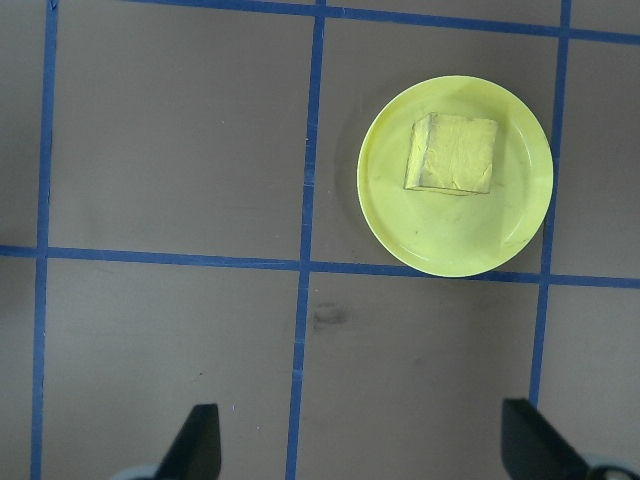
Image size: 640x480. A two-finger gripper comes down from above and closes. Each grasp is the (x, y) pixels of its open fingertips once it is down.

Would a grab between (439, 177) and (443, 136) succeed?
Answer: No

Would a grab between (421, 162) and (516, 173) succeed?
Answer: No

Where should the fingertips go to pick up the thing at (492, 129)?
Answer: [[428, 203], [467, 112]]

